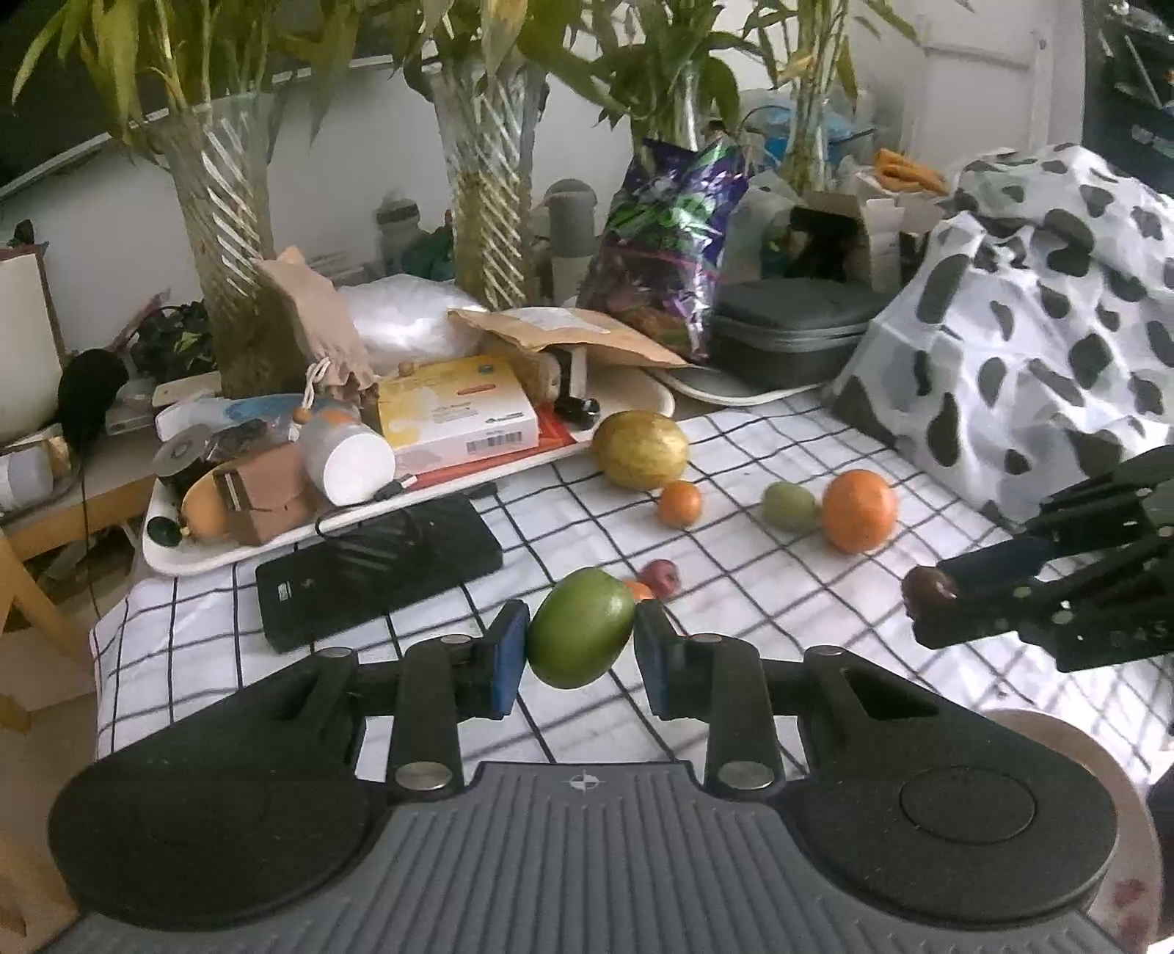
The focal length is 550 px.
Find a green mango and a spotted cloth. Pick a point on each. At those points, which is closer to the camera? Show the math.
Green mango: pixel (580, 637), depth ≈ 13.8 cm
Spotted cloth: pixel (1028, 316), depth ≈ 40.3 cm
Comparison: 13.8 < 40.3
Answer: green mango
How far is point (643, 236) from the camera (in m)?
0.446
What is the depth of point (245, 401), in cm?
39.0
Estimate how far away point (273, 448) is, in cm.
30.6
